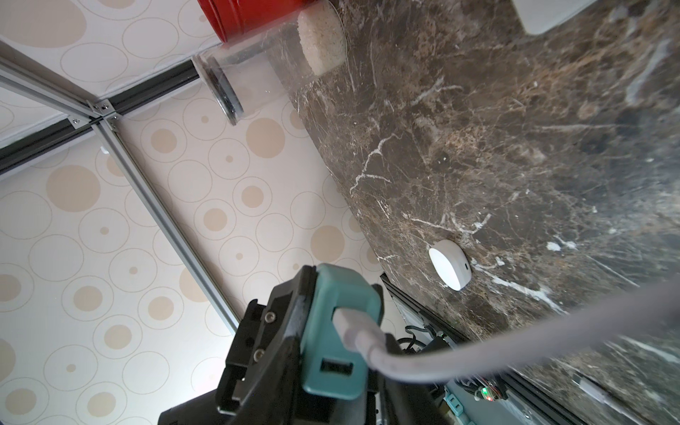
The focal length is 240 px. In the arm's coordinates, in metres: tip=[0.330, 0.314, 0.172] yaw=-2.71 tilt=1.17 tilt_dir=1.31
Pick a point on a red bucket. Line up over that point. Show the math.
Red bucket: at (234, 16)
Spot straight below the gripper: (340, 346)
Error right in the image ≈ -0.270 m
Error up in the image ≈ -0.056 m, after correcting for the viewing angle (in raw pixels, the point is above the landing spot)
Image right, in the arm's axes = (cos(yaw), sin(yaw)) = (cos(-2.71), sin(-2.71)) = (-0.908, -0.418)
Image up, in the arm's axes = (-sin(yaw), cos(yaw)) = (0.418, -0.908)
Move = error right × image right + error up × image up = -0.270 × (-0.908, -0.418) + (-0.056) × (0.418, -0.908) = (0.222, 0.164) m
Goal = tip + move = (0.330, 0.314) + (0.222, 0.164) = (0.552, 0.478) m
Distance to move = √(0.222² + 0.164²) = 0.276 m
Lined up already (within 0.02 m)? 0.276 ≥ 0.02, so no
